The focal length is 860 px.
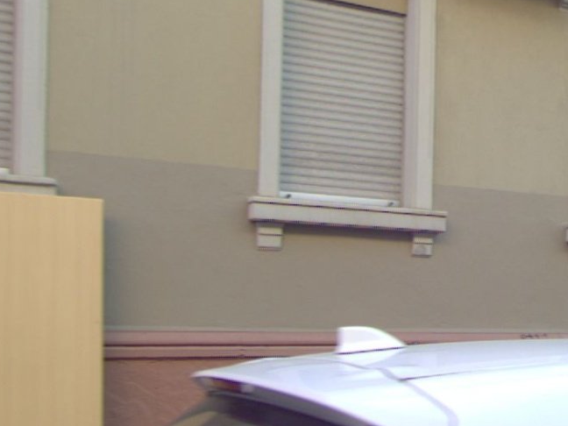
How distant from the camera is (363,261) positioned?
6.10m

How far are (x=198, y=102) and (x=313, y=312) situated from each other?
4.94 ft

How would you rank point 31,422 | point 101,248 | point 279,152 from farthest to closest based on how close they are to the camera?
1. point 279,152
2. point 101,248
3. point 31,422

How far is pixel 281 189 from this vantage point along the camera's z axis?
20.1ft

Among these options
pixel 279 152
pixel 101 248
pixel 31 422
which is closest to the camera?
pixel 31 422

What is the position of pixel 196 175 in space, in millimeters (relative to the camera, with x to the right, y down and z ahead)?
(-531, -219, 5750)

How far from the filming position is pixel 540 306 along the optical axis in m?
6.54

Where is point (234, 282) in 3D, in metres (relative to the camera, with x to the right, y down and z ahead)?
(-0.31, 0.44, 5.76)

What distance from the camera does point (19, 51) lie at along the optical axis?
5448 mm

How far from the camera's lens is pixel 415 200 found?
20.4 ft

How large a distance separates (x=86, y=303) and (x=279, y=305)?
1.25m

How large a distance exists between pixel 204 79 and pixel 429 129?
5.41 ft

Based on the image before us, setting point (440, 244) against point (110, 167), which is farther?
point (440, 244)

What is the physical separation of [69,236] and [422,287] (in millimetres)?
2428

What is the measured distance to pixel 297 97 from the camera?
20.4ft

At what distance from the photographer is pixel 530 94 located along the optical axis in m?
6.68

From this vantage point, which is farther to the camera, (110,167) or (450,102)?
(450,102)

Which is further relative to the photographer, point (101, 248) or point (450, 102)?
point (450, 102)

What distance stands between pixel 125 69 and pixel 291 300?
172 centimetres

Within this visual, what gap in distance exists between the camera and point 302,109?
20.3ft

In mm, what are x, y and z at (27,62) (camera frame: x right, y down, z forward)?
(-1430, -812, 5456)

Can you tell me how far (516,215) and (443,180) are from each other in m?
0.69

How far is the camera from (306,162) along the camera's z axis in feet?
20.3
